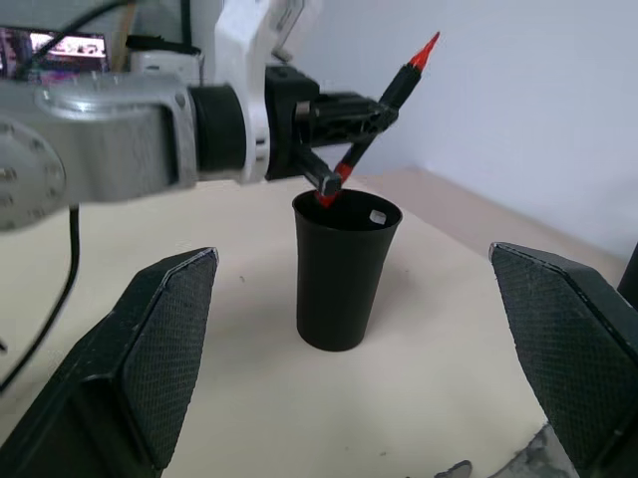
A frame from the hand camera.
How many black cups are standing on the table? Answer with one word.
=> One
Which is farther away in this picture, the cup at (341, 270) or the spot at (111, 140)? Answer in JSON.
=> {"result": "cup at (341, 270)"}
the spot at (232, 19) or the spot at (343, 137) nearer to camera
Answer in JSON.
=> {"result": "spot at (232, 19)"}
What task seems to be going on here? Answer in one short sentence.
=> A robot arm seems to be putting a marker into a black cup or taking it out.
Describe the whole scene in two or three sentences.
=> A grey and white robot arm reaches in from the left, holding a black and red pen-like object over a tall black cup on a pale tabletop. Two dark, textured gripper fingers frame the view at the lower left and right. Behind the table is a plain light wall, with part of a lit screen at the upper left.
